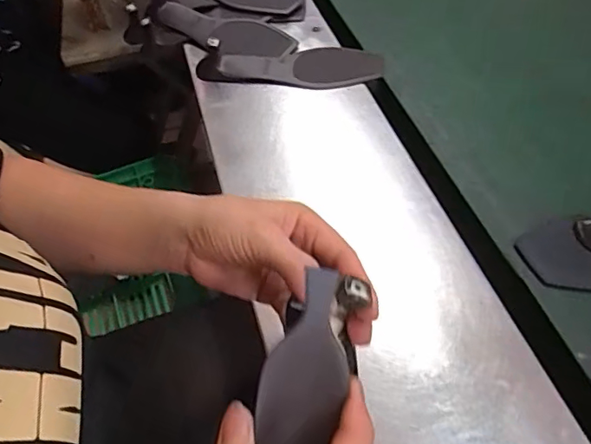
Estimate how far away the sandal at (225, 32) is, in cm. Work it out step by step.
Edge pixels: (153, 18), (296, 49)
Real span ≈ 19.8 cm
Span in the image = √((296 - 153)² + (49 - 18)²) = 146 px
Focal length ≈ 510 px
Distance = focal length × real span / span in the image = 510 × 19.8 / 146 = 69.2 cm
